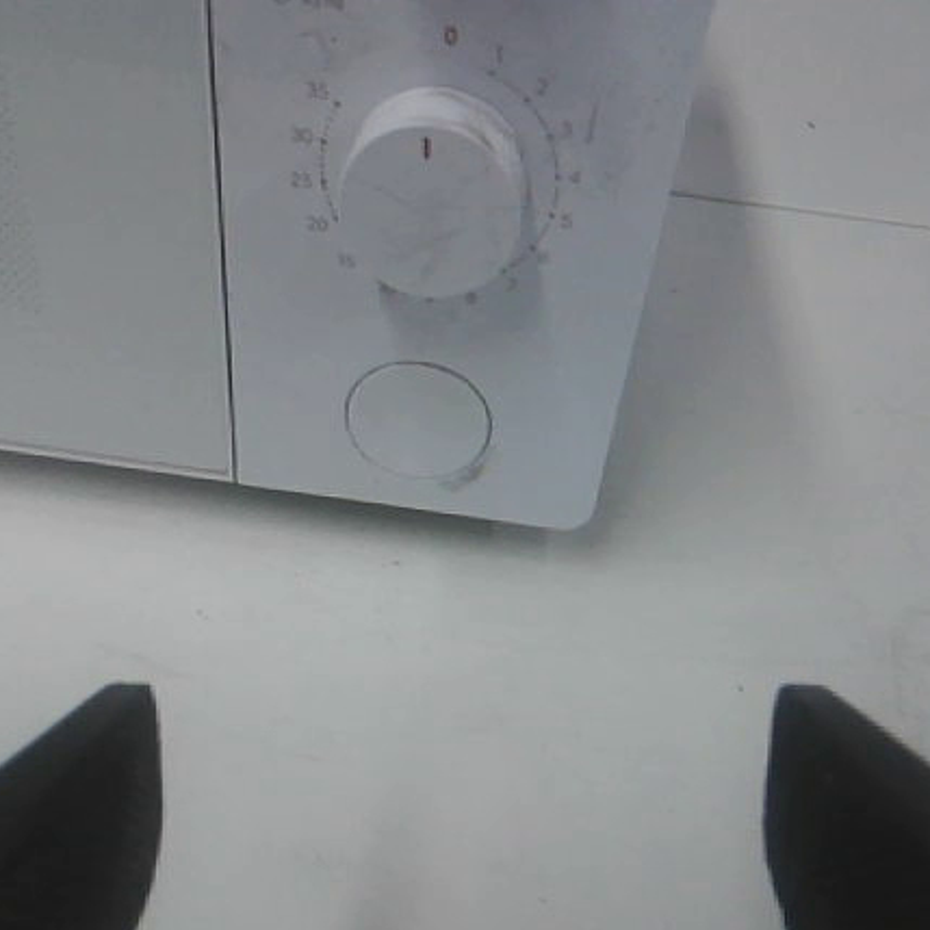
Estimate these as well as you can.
Operator: To land on the round button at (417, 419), should the round control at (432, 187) move up or down on screen?
Robot: down
Operator: For grasp planning: is the width of the round button less than 2 cm?
Robot: no
Operator: Does the round control span more than 8 cm in width?
Robot: no
